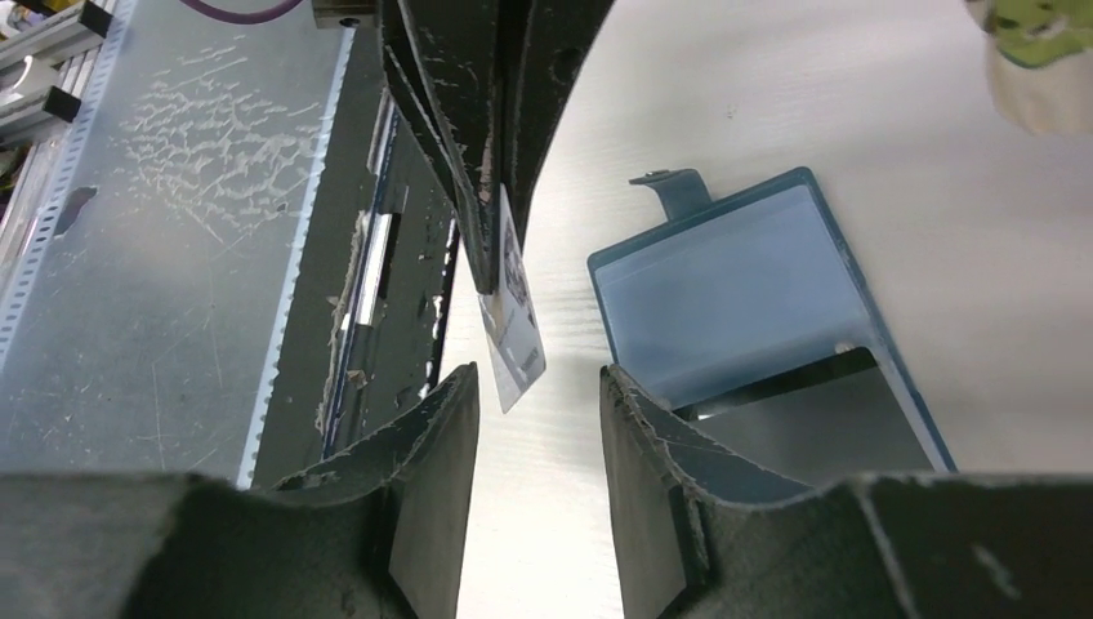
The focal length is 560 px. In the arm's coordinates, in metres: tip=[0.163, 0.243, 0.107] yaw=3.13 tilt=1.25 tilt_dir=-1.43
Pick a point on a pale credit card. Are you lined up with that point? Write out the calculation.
Pale credit card: pixel (511, 321)
Where the gripper would land, going straight down: (636, 420)
Gap right in the picture ≈ -0.016 m
Gap up in the picture ≈ 0.022 m
Picture right, in the arm's axes = (cos(yaw), sin(yaw)) = (cos(3.13), sin(3.13)) = (-1.000, 0.012)
Picture up, in the arm's axes = (-sin(yaw), cos(yaw)) = (-0.012, -1.000)
Move = gap right × picture right + gap up × picture up = -0.016 × (-1.000, 0.012) + 0.022 × (-0.012, -1.000) = (0.016, -0.022) m
Target = tip + move = (0.163, 0.243) + (0.016, -0.022) = (0.179, 0.221) m
Length of the move = √(0.016² + (-0.022)²) = 0.027 m
Lined up (within 0.02 m)? 0.027 ≥ 0.02, so no
